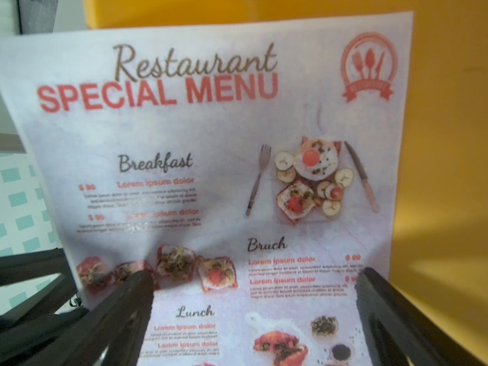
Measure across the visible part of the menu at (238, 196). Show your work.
Actual span ≈ 14.7 cm
Opposite edges: (48, 208), (396, 187)
Apparent span = √((396 − 48)² + (208 − 187)²) = 349 px
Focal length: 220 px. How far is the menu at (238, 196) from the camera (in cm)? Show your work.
Depth = focal length × actual span ÷ apparent span = 220 × 14.7 ÷ 349 = 9.3 cm
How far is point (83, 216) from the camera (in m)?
0.096
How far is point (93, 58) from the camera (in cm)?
7.7
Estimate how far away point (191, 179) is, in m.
0.092
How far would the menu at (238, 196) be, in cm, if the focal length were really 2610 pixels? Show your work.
Depth = focal length × actual span ÷ apparent span = 2610 × 14.7 ÷ 349 = 109.9 cm
